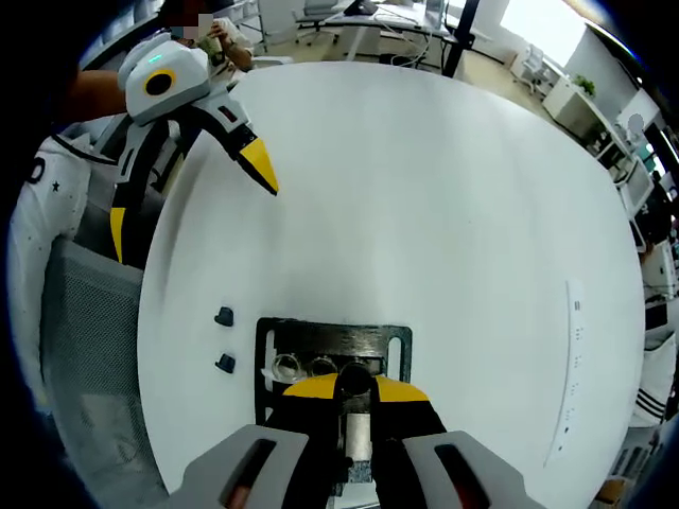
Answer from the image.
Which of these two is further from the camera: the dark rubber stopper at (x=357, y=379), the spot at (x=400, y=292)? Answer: spot at (x=400, y=292)
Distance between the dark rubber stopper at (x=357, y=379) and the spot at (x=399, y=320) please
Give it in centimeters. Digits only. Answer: 9.8
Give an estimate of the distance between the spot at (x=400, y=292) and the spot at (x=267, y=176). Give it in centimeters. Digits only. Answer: 15.0
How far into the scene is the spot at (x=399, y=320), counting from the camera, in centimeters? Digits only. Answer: 19.3
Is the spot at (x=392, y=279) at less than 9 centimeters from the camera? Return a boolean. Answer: false
